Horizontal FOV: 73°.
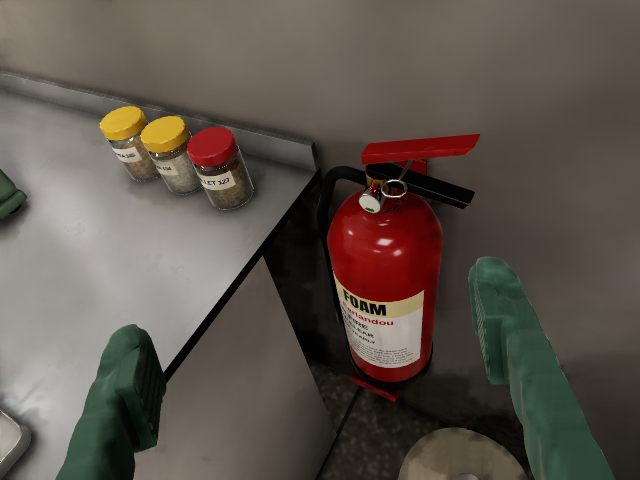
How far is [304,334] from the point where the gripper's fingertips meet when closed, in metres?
1.03

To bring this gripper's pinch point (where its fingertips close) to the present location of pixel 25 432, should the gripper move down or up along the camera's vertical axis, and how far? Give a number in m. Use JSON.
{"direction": "down", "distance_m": 0.165}

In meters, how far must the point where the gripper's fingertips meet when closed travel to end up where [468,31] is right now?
0.36

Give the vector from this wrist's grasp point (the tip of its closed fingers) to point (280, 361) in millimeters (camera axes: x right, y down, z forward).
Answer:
(-66, 178, 577)

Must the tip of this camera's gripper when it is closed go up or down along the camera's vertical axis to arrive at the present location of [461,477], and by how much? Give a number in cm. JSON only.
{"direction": "down", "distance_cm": 37.8}

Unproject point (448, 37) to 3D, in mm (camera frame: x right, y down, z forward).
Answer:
(126, -199, 422)

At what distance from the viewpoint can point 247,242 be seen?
589 mm

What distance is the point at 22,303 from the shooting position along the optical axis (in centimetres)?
58.0

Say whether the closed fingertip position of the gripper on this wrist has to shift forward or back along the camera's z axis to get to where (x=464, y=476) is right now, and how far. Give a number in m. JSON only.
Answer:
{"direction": "forward", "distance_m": 0.572}

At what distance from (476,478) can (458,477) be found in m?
0.03

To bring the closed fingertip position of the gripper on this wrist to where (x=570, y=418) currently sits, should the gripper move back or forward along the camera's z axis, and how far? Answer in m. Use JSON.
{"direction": "back", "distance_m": 0.083}

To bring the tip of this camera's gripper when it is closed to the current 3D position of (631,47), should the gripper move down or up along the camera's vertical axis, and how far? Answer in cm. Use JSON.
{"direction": "up", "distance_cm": 19.3}

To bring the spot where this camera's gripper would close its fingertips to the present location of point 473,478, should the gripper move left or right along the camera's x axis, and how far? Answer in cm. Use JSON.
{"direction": "right", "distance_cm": 26.8}

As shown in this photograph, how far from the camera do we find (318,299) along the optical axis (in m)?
0.96

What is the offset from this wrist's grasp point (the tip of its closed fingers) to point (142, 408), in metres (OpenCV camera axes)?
(-0.054, 0.019, -0.036)

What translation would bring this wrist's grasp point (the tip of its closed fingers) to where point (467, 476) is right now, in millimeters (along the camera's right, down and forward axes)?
(259, 376, 571)

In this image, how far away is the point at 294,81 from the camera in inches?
22.16

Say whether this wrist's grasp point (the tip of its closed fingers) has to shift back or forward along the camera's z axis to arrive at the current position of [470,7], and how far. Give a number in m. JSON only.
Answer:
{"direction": "forward", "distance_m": 0.219}
